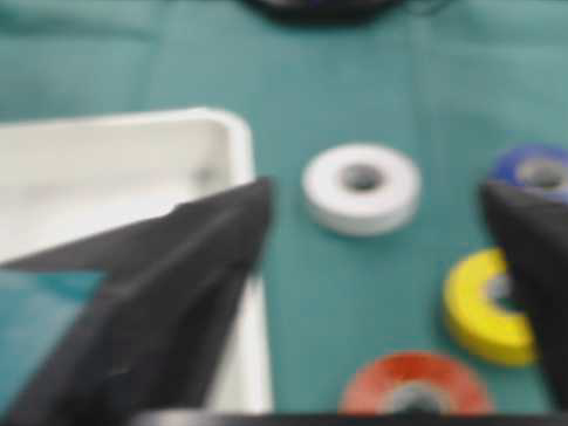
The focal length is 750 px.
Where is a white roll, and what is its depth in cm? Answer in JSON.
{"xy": [363, 187], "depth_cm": 53.6}
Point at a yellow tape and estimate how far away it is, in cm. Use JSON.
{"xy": [493, 331], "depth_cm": 42.1}
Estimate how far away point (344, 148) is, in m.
0.544
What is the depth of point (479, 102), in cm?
64.4
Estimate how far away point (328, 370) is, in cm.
41.9
